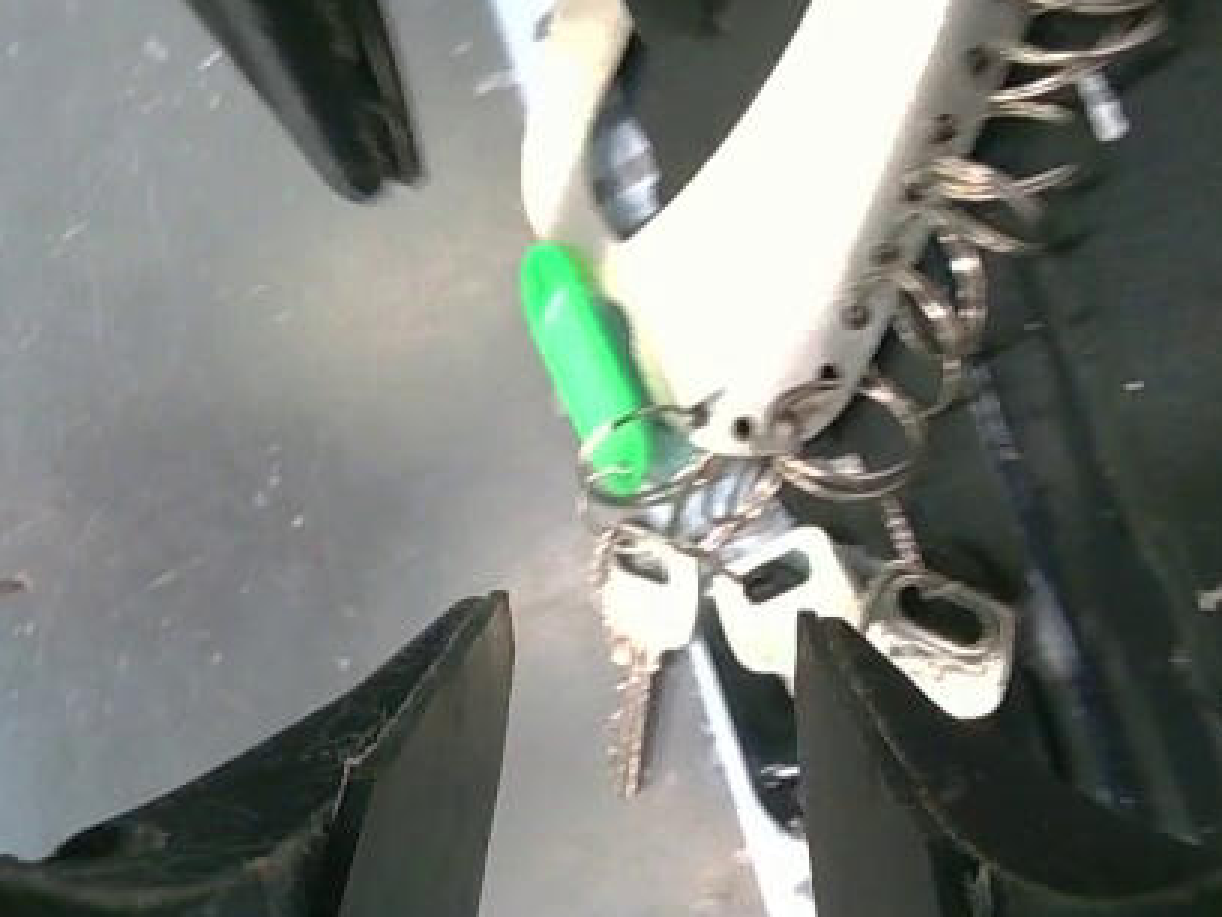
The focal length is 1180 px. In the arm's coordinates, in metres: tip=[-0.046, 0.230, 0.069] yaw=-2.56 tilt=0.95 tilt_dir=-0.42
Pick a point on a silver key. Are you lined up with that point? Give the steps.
Silver key: pixel (795, 573)
Spot straight below the gripper: (837, 582)
Offset right in the picture: about -0.007 m
Offset up in the picture: about 0.000 m
Picture right, in the arm's axes = (cos(yaw), sin(yaw)) = (cos(-2.56), sin(-2.56)) = (-0.836, -0.549)
Picture up, in the arm's axes = (-sin(yaw), cos(yaw)) = (0.549, -0.836)
Move = offset right * picture right + offset up * picture up = -0.007 * (-0.836, -0.549) + 0.000 * (0.549, -0.836) = (0.006, 0.004) m
Goal = tip + move = (-0.046, 0.230) + (0.006, 0.004) = (-0.040, 0.234) m
Length of the move = sqrt(0.006^2 + 0.004^2) = 0.007 m
Lined up (within 0.02 m)? 0.007 < 0.02, so yes
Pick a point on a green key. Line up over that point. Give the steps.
Green key: pixel (588, 364)
Spot straight below the gripper: (837, 582)
Offset right in the picture: about -0.045 m
Offset up in the picture: about 0.035 m
Picture right, in the arm's axes = (cos(yaw), sin(yaw)) = (cos(-2.56), sin(-2.56)) = (-0.836, -0.549)
Picture up, in the arm's axes = (-sin(yaw), cos(yaw)) = (0.549, -0.836)
Move = offset right * picture right + offset up * picture up = -0.045 * (-0.836, -0.549) + 0.035 * (0.549, -0.836) = (0.057, -0.005) m
Goal = tip + move = (-0.046, 0.230) + (0.057, -0.005) = (0.011, 0.225) m
Length of the move = sqrt(0.057^2 + (-0.005)^2) = 0.057 m
Lined up before the move (within 0.02 m)? 0.057 >= 0.02, so no
